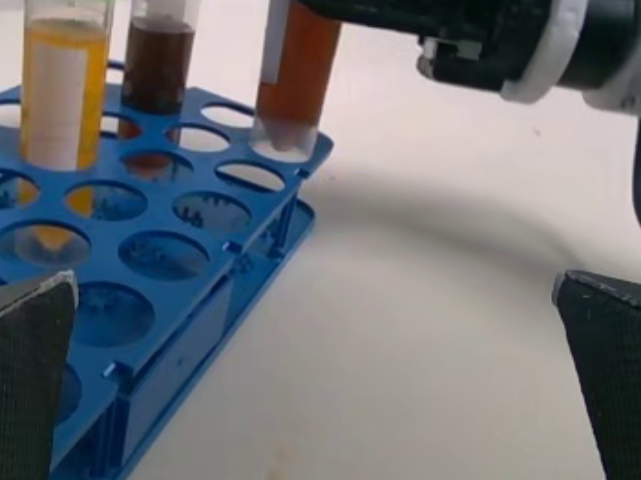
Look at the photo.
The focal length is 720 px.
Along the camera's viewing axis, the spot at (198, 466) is 0.20 m out.
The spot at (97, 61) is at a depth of 0.23 m.
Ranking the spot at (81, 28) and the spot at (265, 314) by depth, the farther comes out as the spot at (265, 314).
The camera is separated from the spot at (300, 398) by 0.24 m.
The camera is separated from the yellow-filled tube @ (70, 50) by 0.23 m.
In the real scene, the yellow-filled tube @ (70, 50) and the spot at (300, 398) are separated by 0.14 m, point to point.
